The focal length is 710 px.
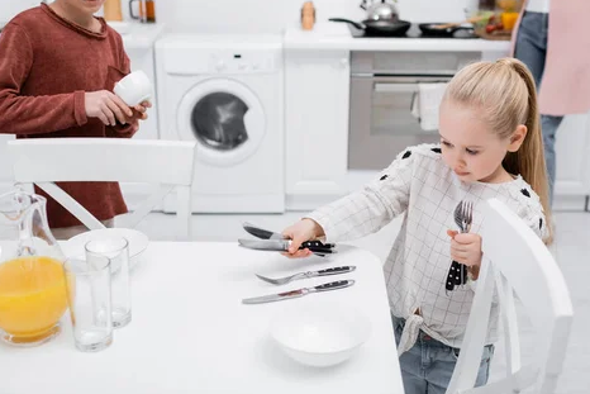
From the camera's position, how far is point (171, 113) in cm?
320

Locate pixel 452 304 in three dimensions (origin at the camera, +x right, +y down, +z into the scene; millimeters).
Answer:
(306, 209, 1373)

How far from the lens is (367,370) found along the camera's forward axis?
97 centimetres

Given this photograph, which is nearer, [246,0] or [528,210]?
[528,210]

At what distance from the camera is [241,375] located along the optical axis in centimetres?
96

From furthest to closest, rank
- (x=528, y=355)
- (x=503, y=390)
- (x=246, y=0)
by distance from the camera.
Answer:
1. (x=246, y=0)
2. (x=528, y=355)
3. (x=503, y=390)

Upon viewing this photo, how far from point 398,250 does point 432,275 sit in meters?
0.12

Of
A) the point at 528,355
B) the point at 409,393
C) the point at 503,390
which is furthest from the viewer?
the point at 528,355

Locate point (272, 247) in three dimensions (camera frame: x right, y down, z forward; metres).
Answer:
(-0.04, 0.09, 1.27)

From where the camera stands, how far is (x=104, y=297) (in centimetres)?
101

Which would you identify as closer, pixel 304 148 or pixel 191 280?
pixel 191 280

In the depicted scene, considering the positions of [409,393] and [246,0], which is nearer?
[409,393]

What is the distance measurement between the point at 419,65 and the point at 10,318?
98.7 inches

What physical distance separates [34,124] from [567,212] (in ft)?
8.94

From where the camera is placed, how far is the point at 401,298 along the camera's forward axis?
1.44 meters

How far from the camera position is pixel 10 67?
157 centimetres

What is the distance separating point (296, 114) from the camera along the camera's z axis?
10.6ft

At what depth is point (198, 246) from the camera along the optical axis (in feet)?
4.37

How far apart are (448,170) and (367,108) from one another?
6.15 feet

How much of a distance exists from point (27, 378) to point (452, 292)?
777mm

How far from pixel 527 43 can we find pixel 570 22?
19 centimetres

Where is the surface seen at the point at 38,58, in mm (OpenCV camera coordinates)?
(-585, -315, 1630)

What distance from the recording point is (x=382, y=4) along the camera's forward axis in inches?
131
